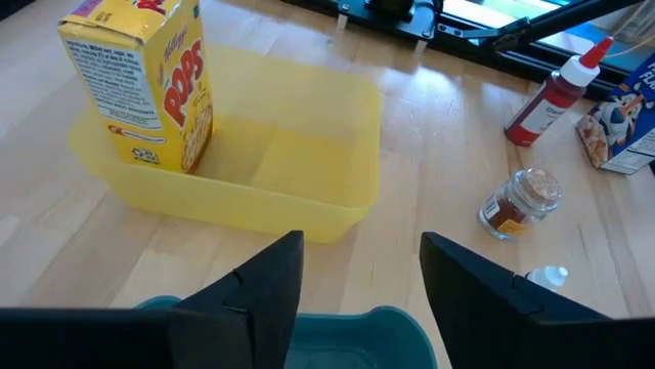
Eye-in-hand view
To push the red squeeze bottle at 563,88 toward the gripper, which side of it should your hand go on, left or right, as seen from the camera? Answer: Right.
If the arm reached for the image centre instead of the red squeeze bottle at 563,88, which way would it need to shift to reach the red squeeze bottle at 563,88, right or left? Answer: Right.
